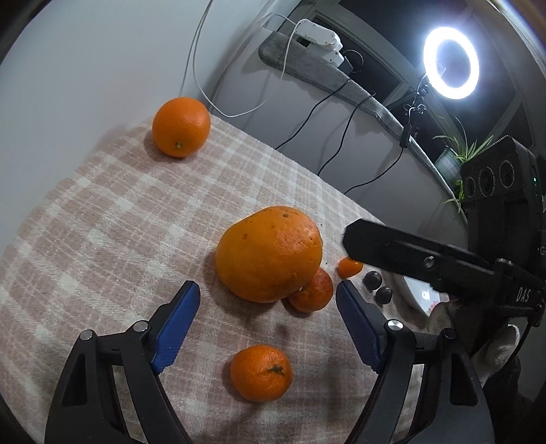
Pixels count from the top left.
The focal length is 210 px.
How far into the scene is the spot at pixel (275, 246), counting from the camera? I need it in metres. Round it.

about 0.11 m

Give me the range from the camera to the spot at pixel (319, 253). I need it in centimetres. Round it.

about 13 cm

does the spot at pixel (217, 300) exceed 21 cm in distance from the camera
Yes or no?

no

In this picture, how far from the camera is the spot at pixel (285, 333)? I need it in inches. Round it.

about 6 in

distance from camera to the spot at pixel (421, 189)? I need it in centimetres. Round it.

about 53 cm

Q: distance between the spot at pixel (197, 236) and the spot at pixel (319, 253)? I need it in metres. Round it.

about 0.09 m

